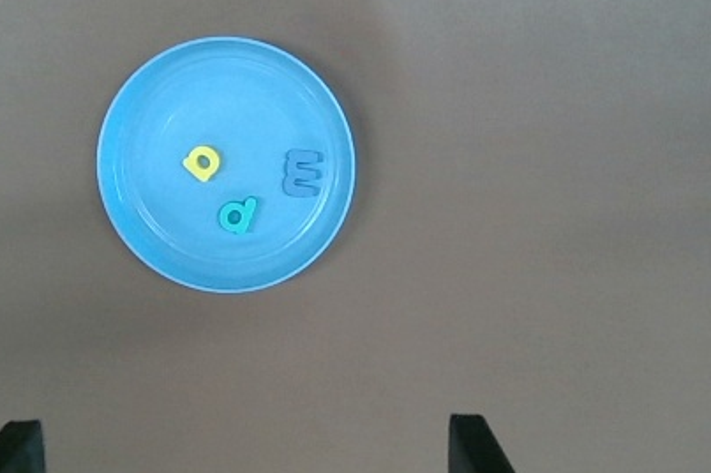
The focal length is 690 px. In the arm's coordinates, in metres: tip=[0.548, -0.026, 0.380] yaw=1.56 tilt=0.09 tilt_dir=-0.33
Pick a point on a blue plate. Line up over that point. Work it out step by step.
Blue plate: at (226, 145)
Going straight down, the gripper lands at: (293, 169)
Offset right in the image ≈ -0.051 m
Offset up in the image ≈ 0.019 m
Image right, in the arm's axes = (cos(yaw), sin(yaw)) = (cos(1.56), sin(1.56)) = (0.011, 1.000)
Image up, in the arm's axes = (-sin(yaw), cos(yaw)) = (-1.000, 0.011)
Move = offset right * image right + offset up * image up = -0.051 * (0.011, 1.000) + 0.019 * (-1.000, 0.011) = (-0.020, -0.051) m
Target = tip + move = (0.548, -0.026) + (-0.020, -0.051) = (0.528, -0.077) m
Distance to move = sqrt((-0.020)^2 + (-0.051)^2) = 0.055 m
Lined up before the move (within 0.02 m)? 0.055 >= 0.02, so no
